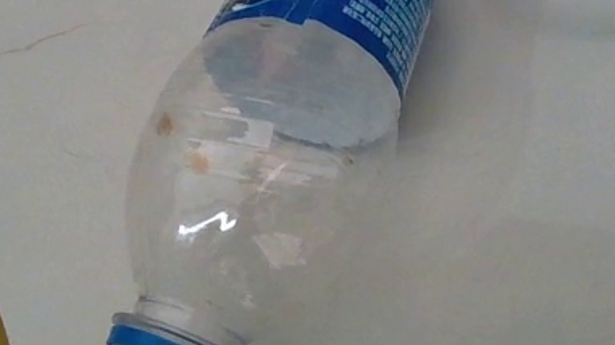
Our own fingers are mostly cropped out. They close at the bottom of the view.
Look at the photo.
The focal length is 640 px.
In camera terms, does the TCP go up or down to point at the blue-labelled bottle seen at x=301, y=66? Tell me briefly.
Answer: Up, in the image.
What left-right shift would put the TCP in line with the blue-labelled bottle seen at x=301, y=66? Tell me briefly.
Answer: Approximately 0.005 meters to the left.
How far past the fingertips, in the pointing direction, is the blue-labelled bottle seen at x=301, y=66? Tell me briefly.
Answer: 0.073 meters ahead.
